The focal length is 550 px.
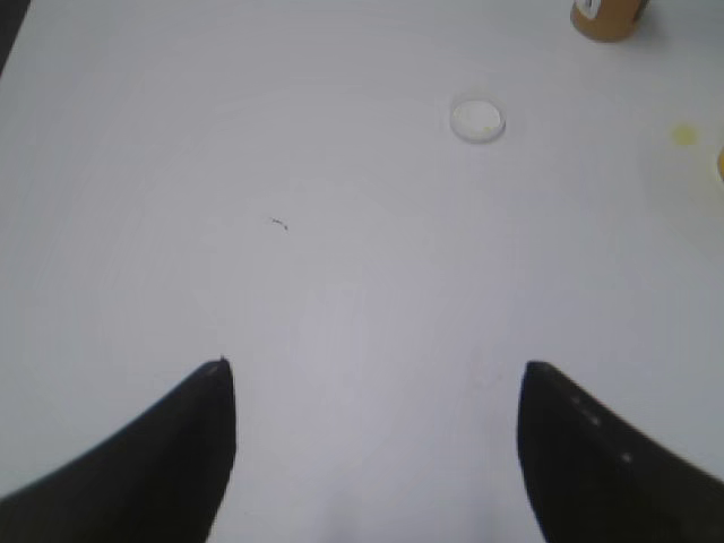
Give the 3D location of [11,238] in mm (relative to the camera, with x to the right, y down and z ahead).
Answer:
(-225, -11, 357)

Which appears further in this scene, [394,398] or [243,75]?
[243,75]

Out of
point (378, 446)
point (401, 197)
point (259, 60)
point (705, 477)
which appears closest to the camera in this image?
point (705, 477)

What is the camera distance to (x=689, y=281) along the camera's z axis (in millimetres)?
341

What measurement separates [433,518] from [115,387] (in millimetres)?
187

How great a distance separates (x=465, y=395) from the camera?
0.312 metres

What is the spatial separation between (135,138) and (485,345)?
27.9 centimetres

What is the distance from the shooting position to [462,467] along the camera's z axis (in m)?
0.295

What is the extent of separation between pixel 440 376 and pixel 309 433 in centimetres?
8.0

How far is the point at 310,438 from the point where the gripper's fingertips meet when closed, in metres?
0.197

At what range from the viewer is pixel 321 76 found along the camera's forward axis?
0.426 metres

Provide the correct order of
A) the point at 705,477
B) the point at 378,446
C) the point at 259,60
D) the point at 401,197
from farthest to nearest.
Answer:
1. the point at 259,60
2. the point at 401,197
3. the point at 378,446
4. the point at 705,477

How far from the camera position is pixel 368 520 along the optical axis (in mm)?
283

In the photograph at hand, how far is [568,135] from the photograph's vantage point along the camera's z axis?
39.6 centimetres

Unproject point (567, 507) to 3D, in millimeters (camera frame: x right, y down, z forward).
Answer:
(34, 43, 95)

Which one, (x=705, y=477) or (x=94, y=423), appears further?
(x=94, y=423)

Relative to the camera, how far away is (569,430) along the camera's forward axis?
0.305ft

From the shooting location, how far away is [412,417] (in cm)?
30.7

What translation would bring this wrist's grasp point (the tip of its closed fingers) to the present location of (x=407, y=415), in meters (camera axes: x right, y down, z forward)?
(0.021, 0.056, 0.188)

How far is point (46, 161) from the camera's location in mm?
385

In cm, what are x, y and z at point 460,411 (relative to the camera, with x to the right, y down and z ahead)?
(5.3, 8.6, 30.8)

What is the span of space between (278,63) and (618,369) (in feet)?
1.050

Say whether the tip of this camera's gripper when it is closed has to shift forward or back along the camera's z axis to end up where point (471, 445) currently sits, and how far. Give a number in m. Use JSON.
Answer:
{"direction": "forward", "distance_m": 0.180}

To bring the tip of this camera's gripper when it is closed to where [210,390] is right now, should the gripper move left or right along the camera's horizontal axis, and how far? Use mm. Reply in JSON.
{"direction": "left", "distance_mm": 31}

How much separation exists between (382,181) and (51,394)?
9.33 inches

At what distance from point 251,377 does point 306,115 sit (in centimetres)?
19.5

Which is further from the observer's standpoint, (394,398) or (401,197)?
(401,197)
